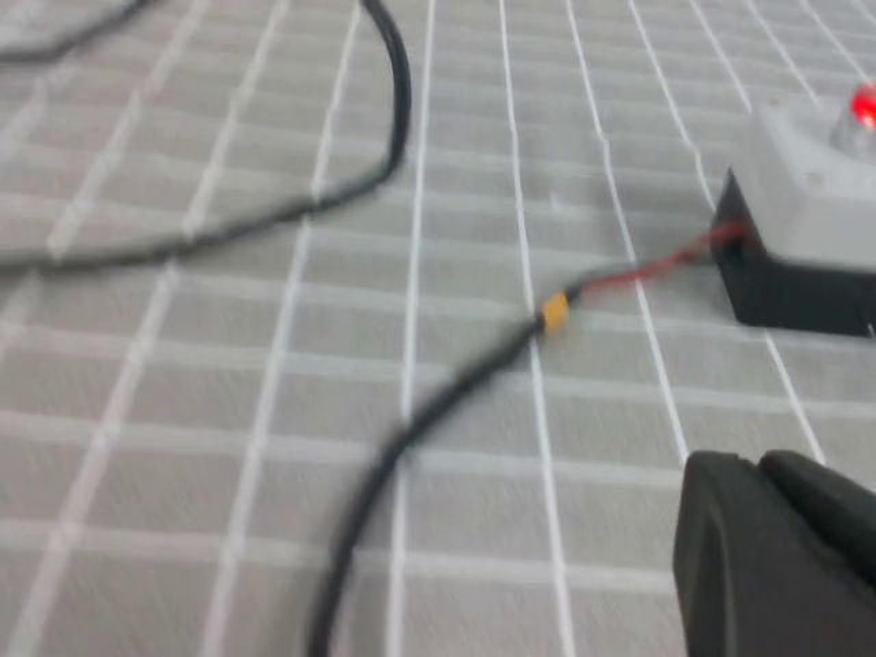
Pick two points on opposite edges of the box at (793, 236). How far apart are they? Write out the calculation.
Physical size ≈ 9.0 cm
Edge pixels: (793, 107), (793, 329)
Size in pixels = 329 - 107 = 222 px
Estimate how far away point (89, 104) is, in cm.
42.9
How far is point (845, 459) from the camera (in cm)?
29.3
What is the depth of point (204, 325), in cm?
31.7
